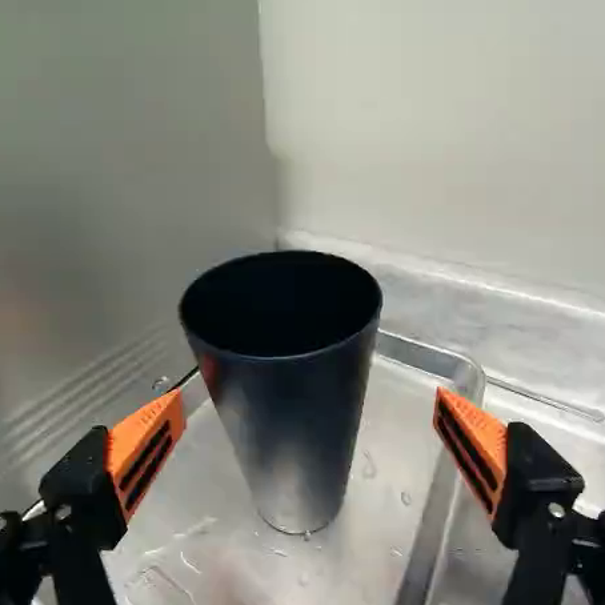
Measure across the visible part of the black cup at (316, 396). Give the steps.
True size ≈ 14.2 cm
Opposite edges: (258, 253), (348, 475)
Size in pixels = sqrt((348 - 258)^2 + (475 - 253)^2) = 240 px
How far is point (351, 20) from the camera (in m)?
0.26
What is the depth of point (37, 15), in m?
0.13
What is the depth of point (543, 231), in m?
0.27
